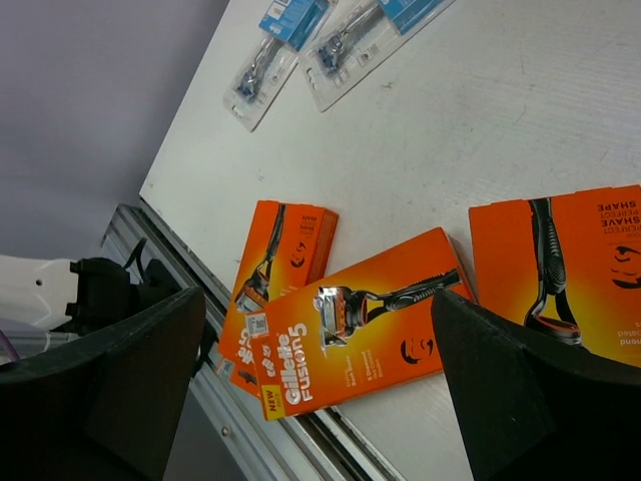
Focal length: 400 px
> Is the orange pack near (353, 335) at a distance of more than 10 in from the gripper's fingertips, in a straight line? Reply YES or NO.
NO
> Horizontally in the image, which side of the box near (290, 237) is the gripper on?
right
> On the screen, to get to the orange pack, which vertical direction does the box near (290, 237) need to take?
down
